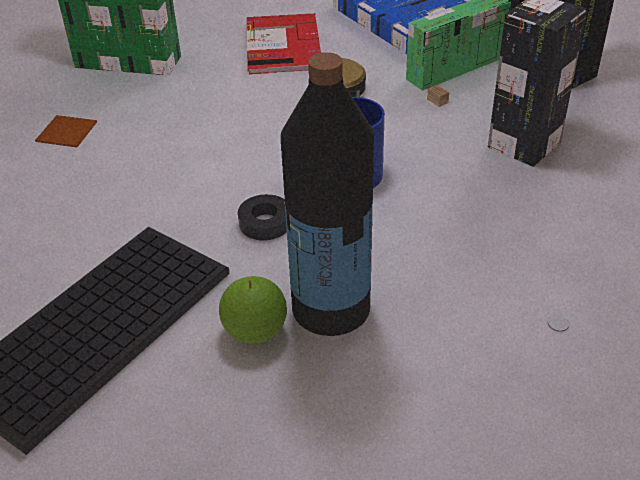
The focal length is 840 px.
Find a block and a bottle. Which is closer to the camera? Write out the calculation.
Block: at (438, 95), depth ≈ 122.5 cm
Bottle: at (328, 202), depth ≈ 78.4 cm
Comparison: 78.4 < 122.5
Closer to the camera: bottle
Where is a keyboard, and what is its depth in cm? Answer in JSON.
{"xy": [96, 332], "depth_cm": 90.2}
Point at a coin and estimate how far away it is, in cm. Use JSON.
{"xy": [558, 323], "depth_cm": 91.1}
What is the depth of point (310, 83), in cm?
74.1
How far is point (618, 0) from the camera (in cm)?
147.2
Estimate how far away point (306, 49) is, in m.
1.351
